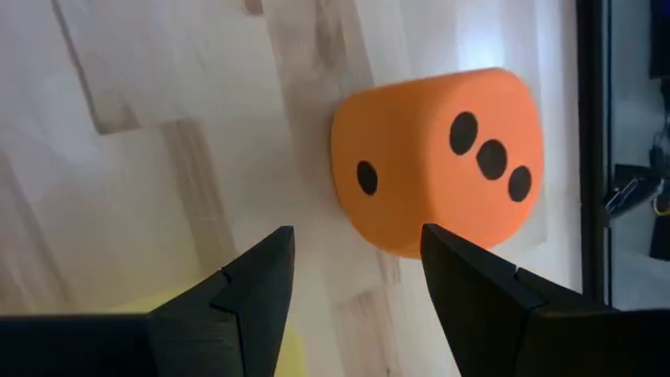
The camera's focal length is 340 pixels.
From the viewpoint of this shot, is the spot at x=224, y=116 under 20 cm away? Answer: yes
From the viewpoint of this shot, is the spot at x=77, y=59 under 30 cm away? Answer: yes
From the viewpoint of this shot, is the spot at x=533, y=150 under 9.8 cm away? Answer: no
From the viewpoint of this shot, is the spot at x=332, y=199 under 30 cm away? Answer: yes
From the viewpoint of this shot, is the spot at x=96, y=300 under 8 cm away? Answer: no
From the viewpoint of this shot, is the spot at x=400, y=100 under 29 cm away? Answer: yes
